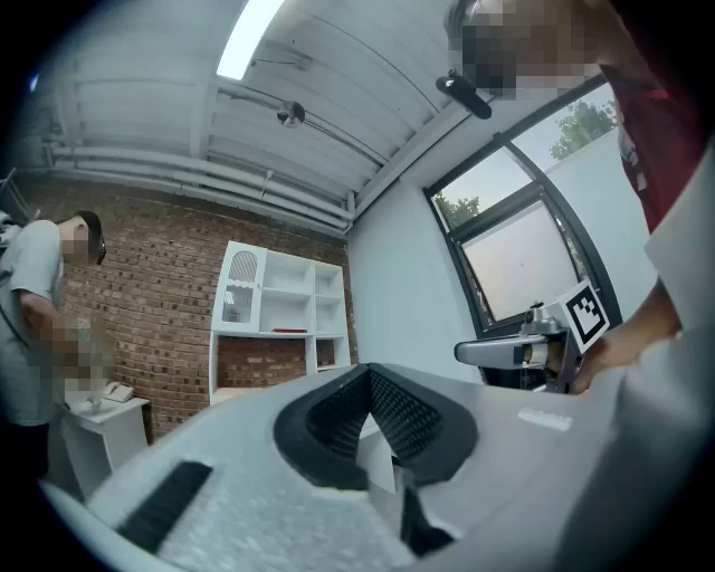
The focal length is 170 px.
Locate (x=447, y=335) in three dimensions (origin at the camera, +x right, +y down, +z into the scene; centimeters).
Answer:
(59.8, 36.7, 109.8)

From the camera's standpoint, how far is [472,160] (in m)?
1.28

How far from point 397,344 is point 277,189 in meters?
1.80

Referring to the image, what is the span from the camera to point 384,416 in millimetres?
89

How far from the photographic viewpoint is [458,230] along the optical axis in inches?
52.31

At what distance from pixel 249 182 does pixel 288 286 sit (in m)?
1.04

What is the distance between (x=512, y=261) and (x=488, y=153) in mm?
1071

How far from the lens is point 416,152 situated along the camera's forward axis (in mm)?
1384

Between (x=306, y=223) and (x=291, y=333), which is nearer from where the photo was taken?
(x=291, y=333)

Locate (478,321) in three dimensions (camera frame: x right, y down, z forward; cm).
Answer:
(88.6, 28.6, 113.3)

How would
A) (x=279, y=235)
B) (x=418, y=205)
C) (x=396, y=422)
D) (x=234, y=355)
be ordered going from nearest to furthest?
(x=396, y=422) < (x=234, y=355) < (x=418, y=205) < (x=279, y=235)

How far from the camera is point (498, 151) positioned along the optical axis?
1070 millimetres

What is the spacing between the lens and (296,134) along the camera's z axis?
1249mm

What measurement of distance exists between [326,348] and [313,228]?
1439mm

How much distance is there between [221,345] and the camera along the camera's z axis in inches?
40.83

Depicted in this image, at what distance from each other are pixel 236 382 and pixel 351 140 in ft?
7.85

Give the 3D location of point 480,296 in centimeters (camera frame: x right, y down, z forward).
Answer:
(95.6, 10.2, 120.8)

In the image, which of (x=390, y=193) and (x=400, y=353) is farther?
(x=390, y=193)

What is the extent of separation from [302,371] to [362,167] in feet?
7.27

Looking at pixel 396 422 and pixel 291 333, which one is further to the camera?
pixel 291 333

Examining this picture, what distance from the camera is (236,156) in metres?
1.27

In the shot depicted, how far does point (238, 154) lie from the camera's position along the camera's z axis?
4.131ft

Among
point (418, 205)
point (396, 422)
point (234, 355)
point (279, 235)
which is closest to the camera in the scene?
point (396, 422)
